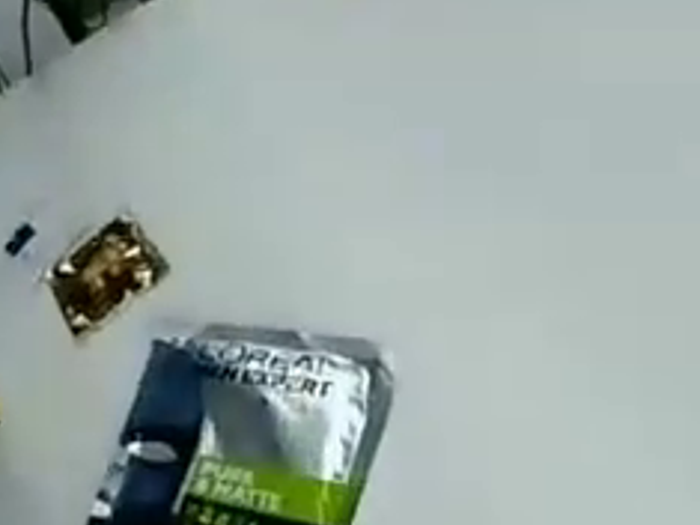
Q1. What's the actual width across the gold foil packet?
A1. 6.3 cm

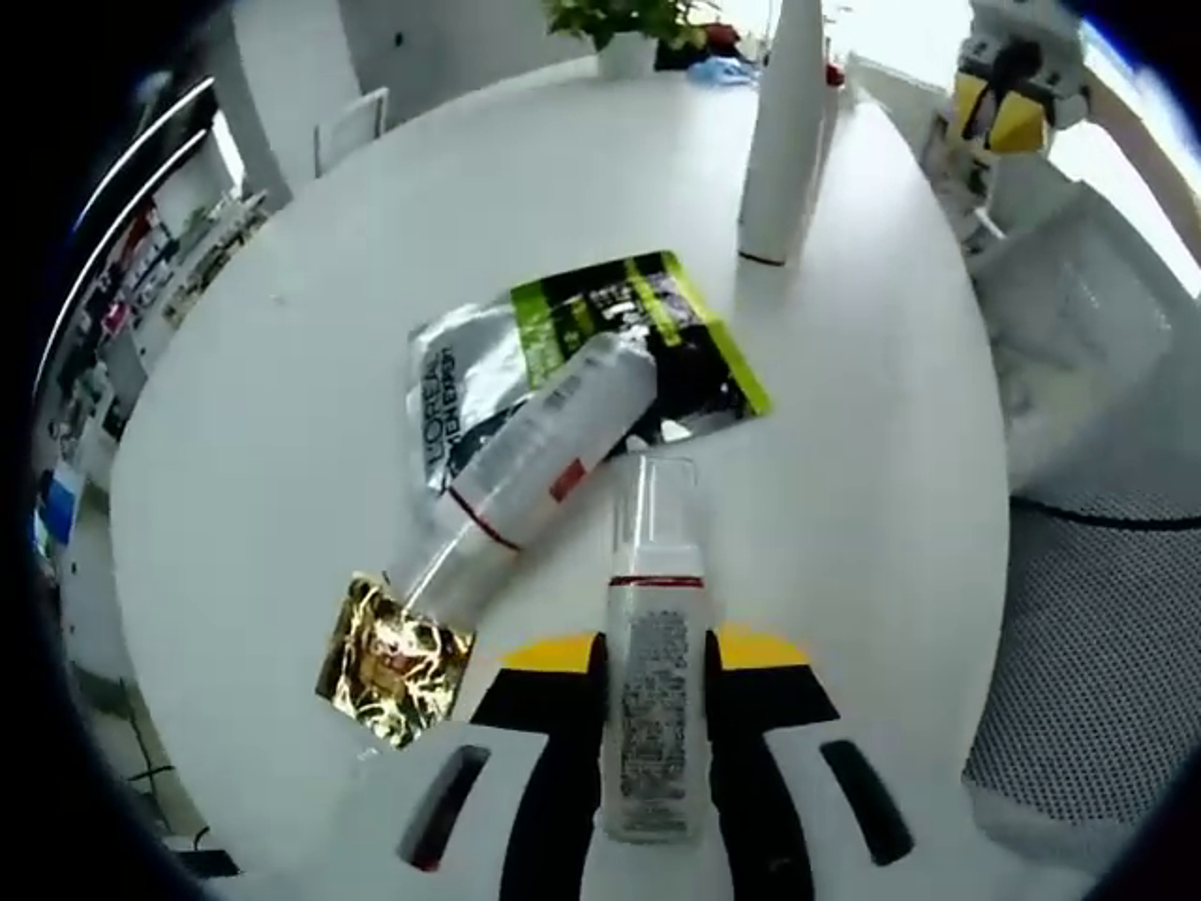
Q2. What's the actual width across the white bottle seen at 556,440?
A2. 3.1 cm

